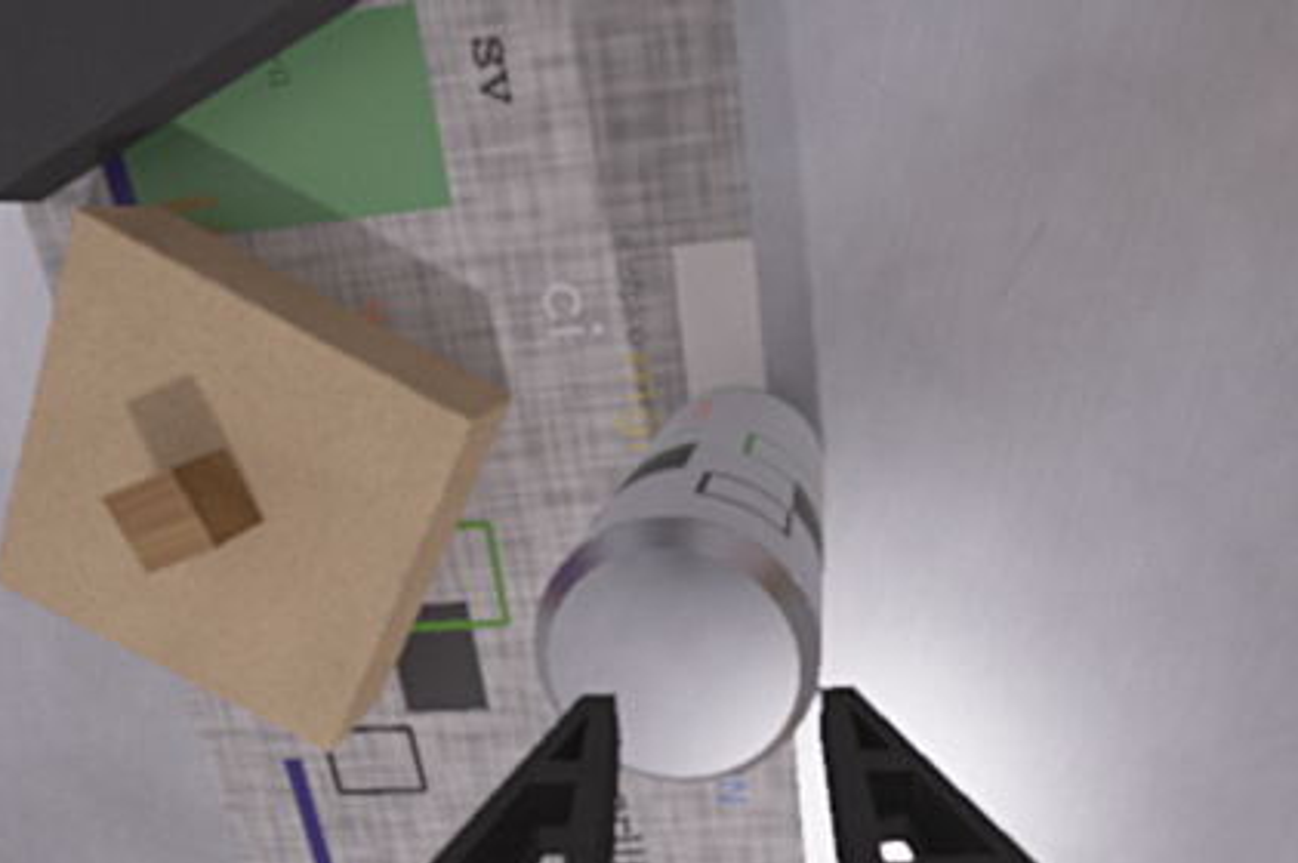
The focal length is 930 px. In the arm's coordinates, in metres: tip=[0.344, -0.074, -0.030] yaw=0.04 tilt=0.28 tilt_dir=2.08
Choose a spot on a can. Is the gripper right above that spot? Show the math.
Can: at (698, 593)
Going straight down, the gripper lands at: (736, 631)
Offset right in the picture ≈ -0.007 m
Offset up in the picture ≈ 0.007 m
Picture right, in the arm's axes = (cos(yaw), sin(yaw)) = (cos(0.04), sin(0.04)) = (0.999, 0.040)
Picture up, in the arm's axes = (-sin(yaw), cos(yaw)) = (-0.040, 0.999)
Move = offset right × picture right + offset up × picture up = -0.007 × (0.999, 0.040) + 0.007 × (-0.040, 0.999) = (-0.007, 0.007) m
Goal = tip + move = (0.344, -0.074) + (-0.007, 0.007) = (0.337, -0.067) m
Distance to move = √((-0.007)² + 0.007²) = 0.010 m
Lined up (within 0.02 m)? 0.010 < 0.02, so yes
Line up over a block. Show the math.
Block: at (183, 510)
Going straight down, the gripper lands at: (736, 631)
Offset right in the picture ≈ -0.156 m
Offset up in the picture ≈ -0.002 m
Picture right, in the arm's axes = (cos(yaw), sin(yaw)) = (cos(0.04), sin(0.04)) = (0.999, 0.040)
Picture up, in the arm's axes = (-sin(yaw), cos(yaw)) = (-0.040, 0.999)
Move = offset right × picture right + offset up × picture up = -0.156 × (0.999, 0.040) + (-0.002) × (-0.040, 0.999) = (-0.156, -0.008) m
Goal = tip + move = (0.344, -0.074) + (-0.156, -0.008) = (0.188, -0.082) m
Distance to move = √((-0.156)² + (-0.008)²) = 0.156 m
Lined up to begin with (within 0.02 m)? 0.156 ≥ 0.02, so no
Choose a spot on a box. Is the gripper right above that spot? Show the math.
Box: at (300, 436)
Going straight down, the gripper lands at: (736, 631)
Offset right in the picture ≈ -0.134 m
Offset up in the picture ≈ 0.013 m
Picture right, in the arm's axes = (cos(yaw), sin(yaw)) = (cos(0.04), sin(0.04)) = (0.999, 0.040)
Picture up, in the arm's axes = (-sin(yaw), cos(yaw)) = (-0.040, 0.999)
Move = offset right × picture right + offset up × picture up = -0.134 × (0.999, 0.040) + 0.013 × (-0.040, 0.999) = (-0.134, 0.008) m
Goal = tip + move = (0.344, -0.074) + (-0.134, 0.008) = (0.210, -0.066) m
Distance to move = √((-0.134)² + 0.008²) = 0.134 m
Lined up (within 0.02 m)? 0.134 ≥ 0.02, so no
